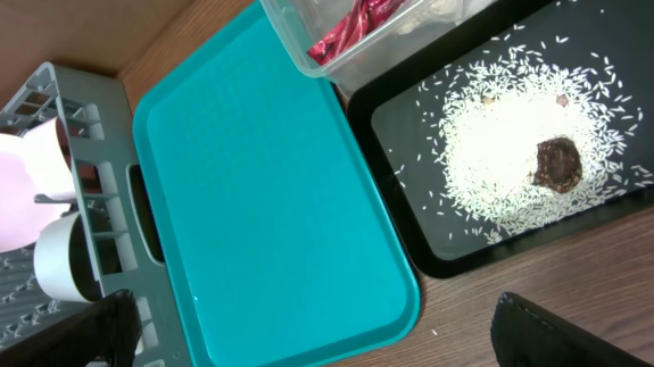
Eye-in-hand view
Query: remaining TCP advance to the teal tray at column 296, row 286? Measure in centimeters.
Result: 24.8
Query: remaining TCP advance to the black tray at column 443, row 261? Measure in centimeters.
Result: 20.4
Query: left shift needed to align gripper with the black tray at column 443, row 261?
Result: No
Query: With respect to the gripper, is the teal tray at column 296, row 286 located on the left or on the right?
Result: left
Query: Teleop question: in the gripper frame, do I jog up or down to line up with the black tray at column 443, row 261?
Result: down
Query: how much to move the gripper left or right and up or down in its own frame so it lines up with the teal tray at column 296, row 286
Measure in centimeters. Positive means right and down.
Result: (-2.1, 21.0)
